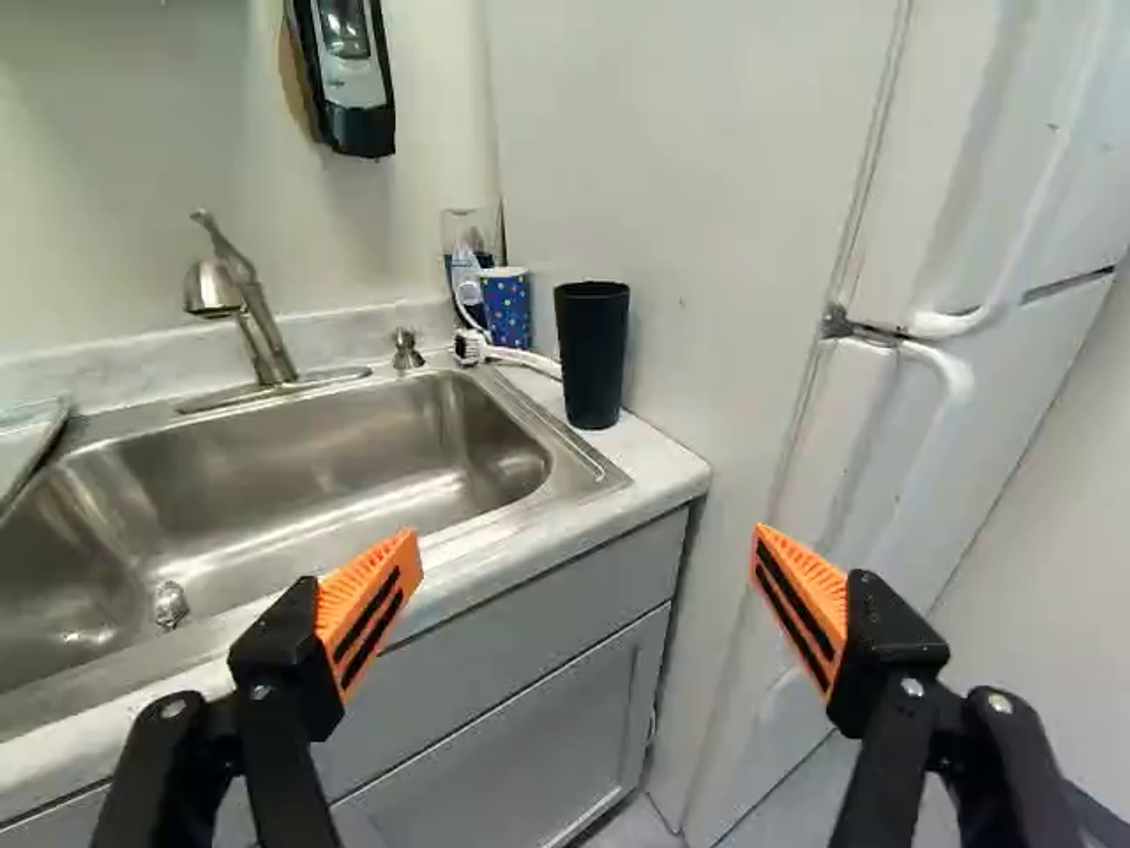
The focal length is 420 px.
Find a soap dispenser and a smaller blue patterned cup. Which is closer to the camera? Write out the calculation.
Soap dispenser: at (341, 71), depth ≈ 53.5 cm
Smaller blue patterned cup: at (509, 308), depth ≈ 71.1 cm
Depths: 53.5 < 71.1
Answer: soap dispenser
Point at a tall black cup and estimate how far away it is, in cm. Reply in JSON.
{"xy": [592, 354], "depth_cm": 47.6}
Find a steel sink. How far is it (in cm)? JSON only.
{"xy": [301, 463], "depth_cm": 64.7}
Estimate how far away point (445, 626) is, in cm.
34.8
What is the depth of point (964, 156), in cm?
23.4
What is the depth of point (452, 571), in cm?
34.3
